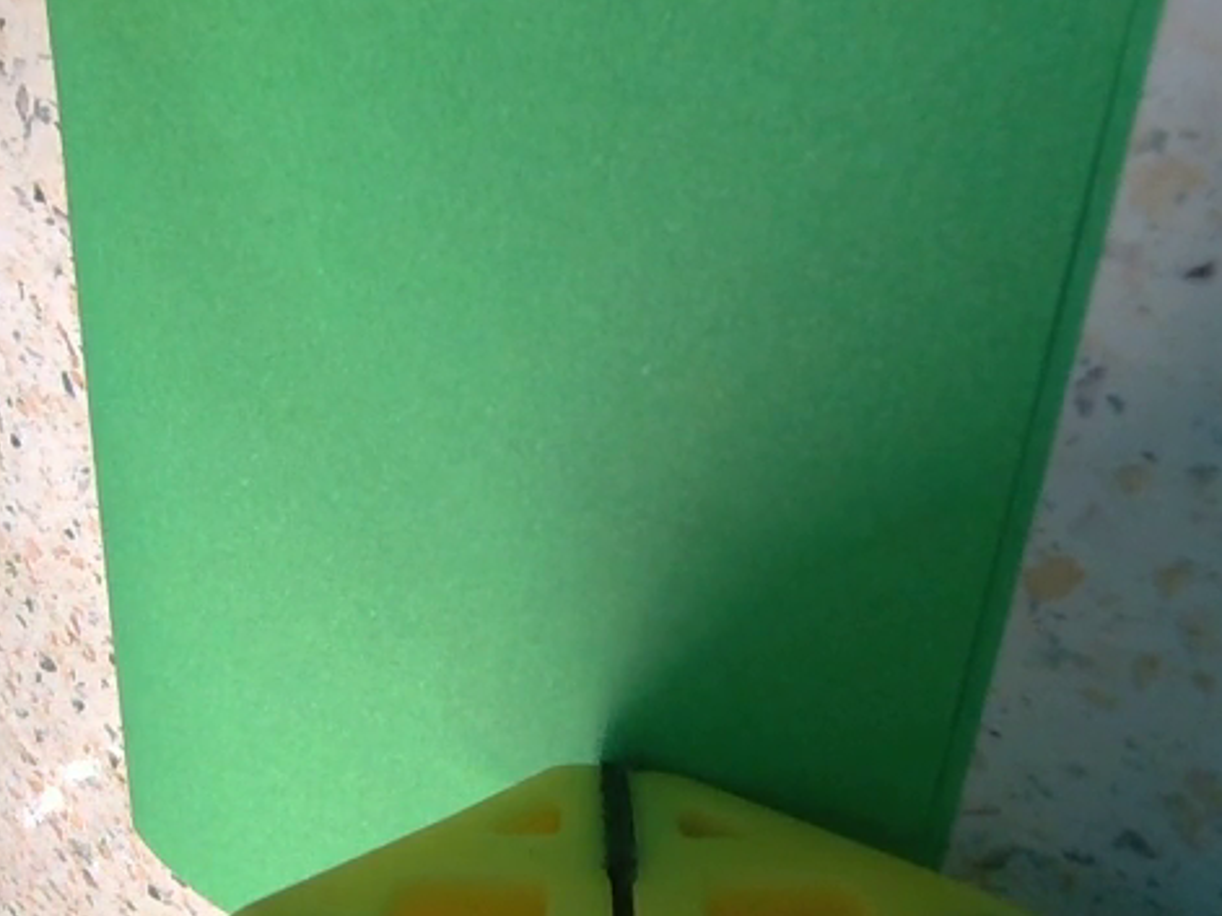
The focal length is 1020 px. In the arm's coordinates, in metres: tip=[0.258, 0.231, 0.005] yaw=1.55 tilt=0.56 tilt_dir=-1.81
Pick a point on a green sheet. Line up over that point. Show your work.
Green sheet: pixel (592, 201)
Spot straight below the gripper: (627, 820)
Offset right in the picture ≈ -0.002 m
Offset up in the picture ≈ 0.056 m
Picture right, in the arm's axes = (cos(yaw), sin(yaw)) = (cos(1.55), sin(1.55)) = (0.021, 1.000)
Picture up, in the arm's axes = (-sin(yaw), cos(yaw)) = (-1.000, 0.021)
Move = offset right × picture right + offset up × picture up = -0.002 × (0.021, 1.000) + 0.056 × (-1.000, 0.021) = (-0.056, -0.001) m
New position = tip + move = (0.258, 0.231) + (-0.056, -0.001) = (0.202, 0.230) m
Length of the move = √((-0.056)² + (-0.001)²) = 0.056 m
Lined up already (within 0.02 m)? 0.056 ≥ 0.02, so no
